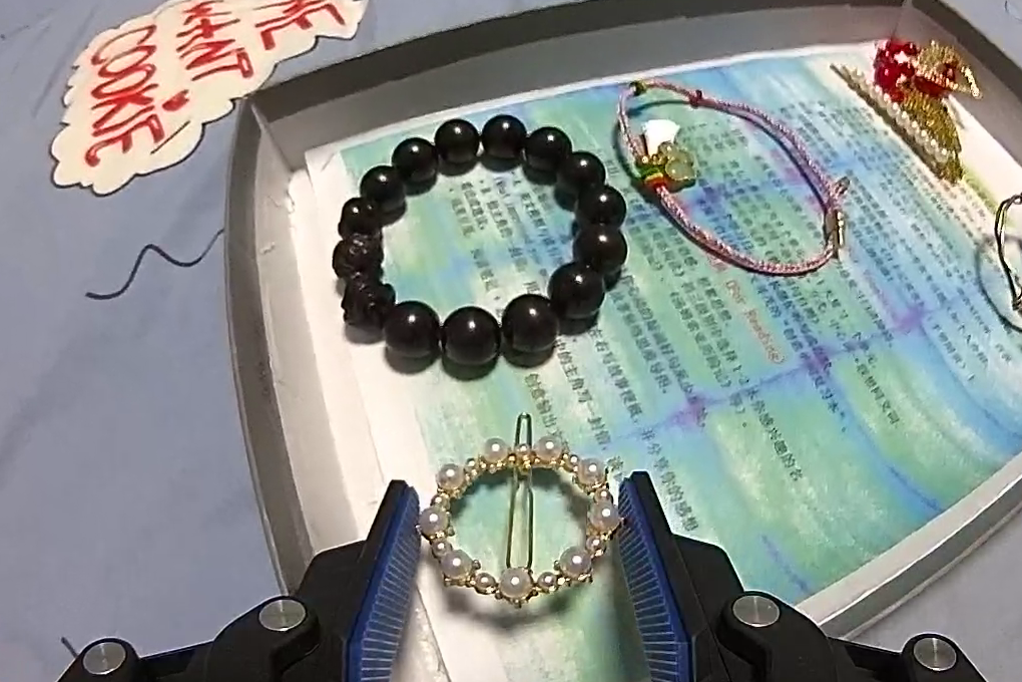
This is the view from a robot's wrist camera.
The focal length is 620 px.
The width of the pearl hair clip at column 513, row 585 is 1.5 inches.
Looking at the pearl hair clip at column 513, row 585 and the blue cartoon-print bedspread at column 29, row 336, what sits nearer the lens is the pearl hair clip.
